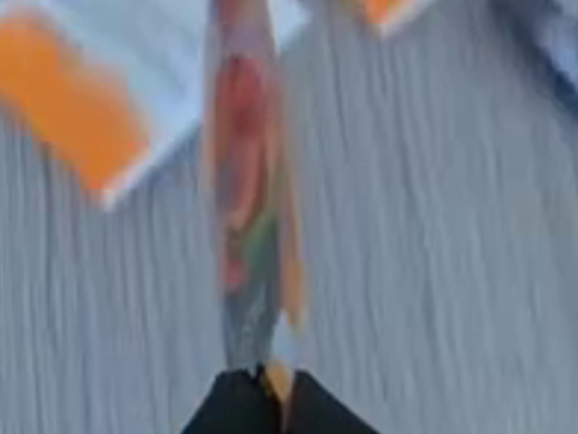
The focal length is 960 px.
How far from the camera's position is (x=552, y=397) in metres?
0.260

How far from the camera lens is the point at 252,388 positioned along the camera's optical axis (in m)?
0.099

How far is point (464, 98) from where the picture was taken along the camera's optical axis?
0.921 ft

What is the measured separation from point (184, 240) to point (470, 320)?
3.12 inches

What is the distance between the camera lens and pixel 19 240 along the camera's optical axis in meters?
0.243

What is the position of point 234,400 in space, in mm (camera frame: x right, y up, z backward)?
(-6, -18, -95)

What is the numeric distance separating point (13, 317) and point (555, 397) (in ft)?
0.471

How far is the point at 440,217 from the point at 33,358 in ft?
0.380

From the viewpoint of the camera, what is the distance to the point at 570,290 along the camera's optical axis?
0.270 meters

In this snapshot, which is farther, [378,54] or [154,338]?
[378,54]

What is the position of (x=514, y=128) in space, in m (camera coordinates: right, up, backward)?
(0.062, 0.025, -0.281)

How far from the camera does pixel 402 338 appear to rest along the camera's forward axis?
25.7cm

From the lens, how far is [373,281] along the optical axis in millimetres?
259

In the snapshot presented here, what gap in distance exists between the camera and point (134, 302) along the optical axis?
0.245 metres

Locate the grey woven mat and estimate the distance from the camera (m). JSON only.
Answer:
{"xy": [470, 420], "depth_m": 0.254}

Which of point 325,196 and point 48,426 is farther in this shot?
point 325,196

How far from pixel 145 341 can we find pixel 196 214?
1.45 inches
